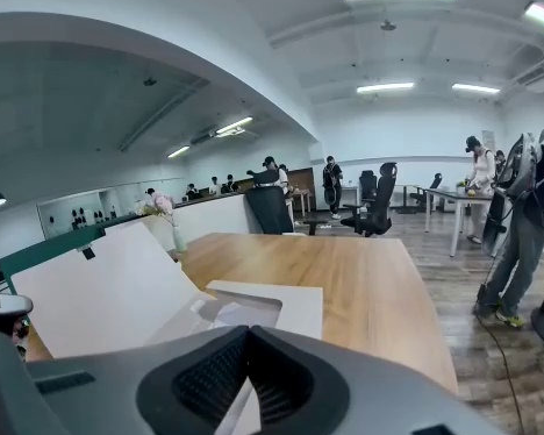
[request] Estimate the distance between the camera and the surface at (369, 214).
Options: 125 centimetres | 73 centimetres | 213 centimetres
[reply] 213 centimetres
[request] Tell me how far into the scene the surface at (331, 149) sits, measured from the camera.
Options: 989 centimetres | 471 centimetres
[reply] 471 centimetres
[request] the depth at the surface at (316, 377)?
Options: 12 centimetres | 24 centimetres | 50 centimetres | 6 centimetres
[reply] 6 centimetres
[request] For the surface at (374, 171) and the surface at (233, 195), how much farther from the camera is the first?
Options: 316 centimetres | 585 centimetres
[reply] 316 centimetres
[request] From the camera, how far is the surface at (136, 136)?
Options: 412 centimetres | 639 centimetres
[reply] 412 centimetres
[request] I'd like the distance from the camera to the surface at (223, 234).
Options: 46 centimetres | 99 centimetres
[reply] 99 centimetres
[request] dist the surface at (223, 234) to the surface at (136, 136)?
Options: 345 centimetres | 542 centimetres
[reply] 542 centimetres
